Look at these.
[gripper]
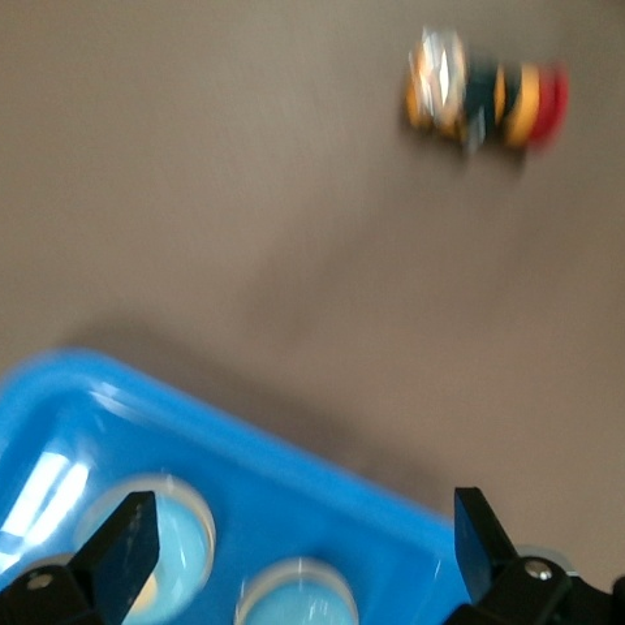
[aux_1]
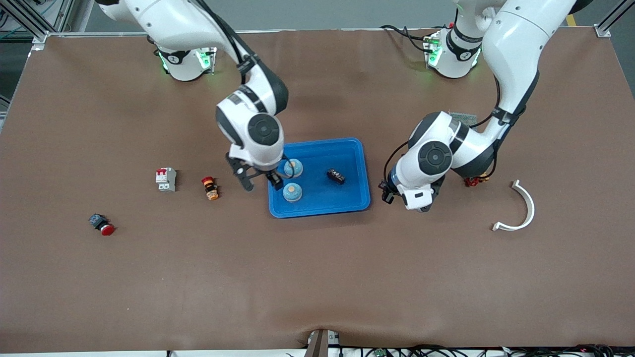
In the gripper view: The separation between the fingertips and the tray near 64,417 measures 14 cm.
